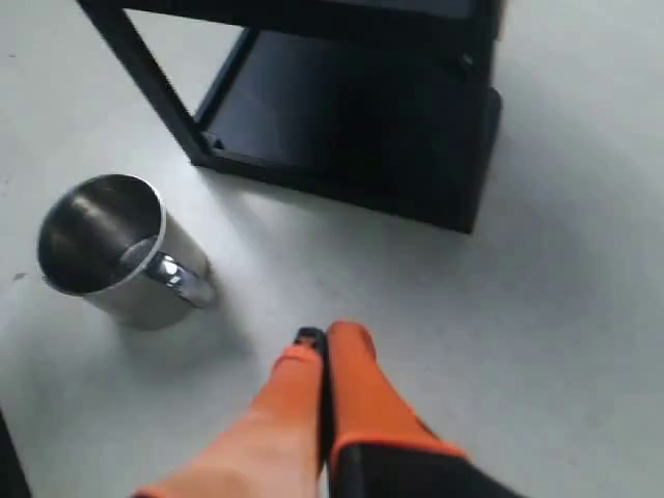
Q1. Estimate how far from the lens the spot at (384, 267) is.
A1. 35.5 centimeters.

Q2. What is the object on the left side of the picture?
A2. A shiny metal mug

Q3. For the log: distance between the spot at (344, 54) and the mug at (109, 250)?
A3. ~24.5 centimeters

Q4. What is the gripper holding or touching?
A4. The gripper doesn't appear to be holding anything.

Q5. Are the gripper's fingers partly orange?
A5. Yes, the gripper's fingers are partly orange.

